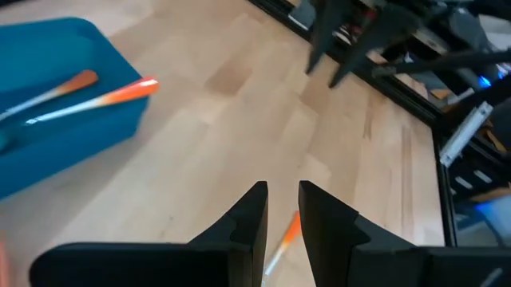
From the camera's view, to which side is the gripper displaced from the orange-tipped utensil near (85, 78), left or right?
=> right
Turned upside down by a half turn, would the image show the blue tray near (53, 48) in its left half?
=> no
